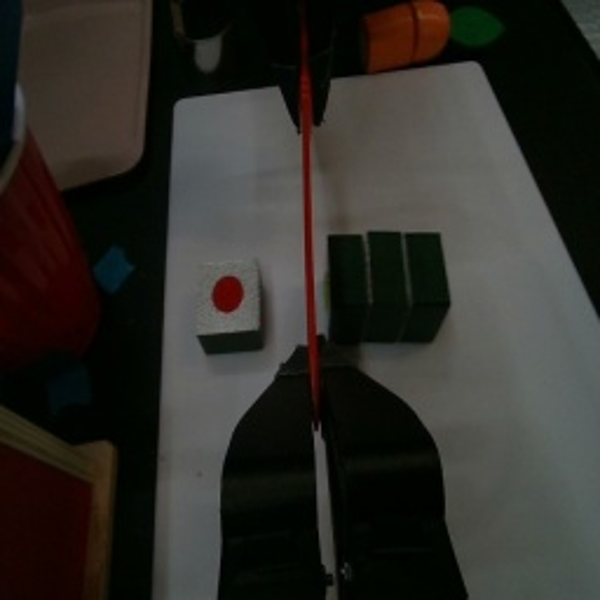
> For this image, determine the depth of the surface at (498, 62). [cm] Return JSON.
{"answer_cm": 27.9}
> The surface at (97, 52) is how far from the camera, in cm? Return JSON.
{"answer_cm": 30.1}
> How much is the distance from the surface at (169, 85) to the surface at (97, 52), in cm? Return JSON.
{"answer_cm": 8.1}
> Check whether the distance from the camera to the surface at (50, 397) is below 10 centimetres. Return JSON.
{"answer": false}
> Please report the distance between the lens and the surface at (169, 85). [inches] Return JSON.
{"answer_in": 10.9}
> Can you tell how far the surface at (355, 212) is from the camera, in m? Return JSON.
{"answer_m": 0.223}
